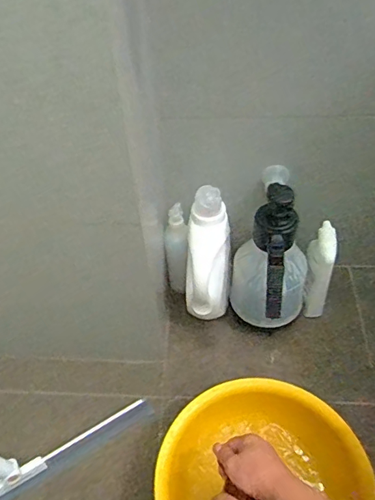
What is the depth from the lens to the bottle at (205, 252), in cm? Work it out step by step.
Edges: (211, 185), (206, 320)
Real size parallel to the image plane: about 24.9 cm
Apparent size = sqrt((211 - 206)^2 + (320 - 185)^2) = 135 px
Focal length: about 460 px
Depth = focal length * real size / apparent size = 460 * 24.9 / 135 = 84.8 cm
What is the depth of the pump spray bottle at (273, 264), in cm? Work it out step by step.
Edges: (281, 183), (261, 328)
Real size parallel to the image plane: about 25.8 cm
Apparent size = sqrt((281 - 261)^2 + (328 - 183)^2) = 146 px
Depth = focal length * real size / apparent size = 460 * 25.8 / 146 = 81.3 cm
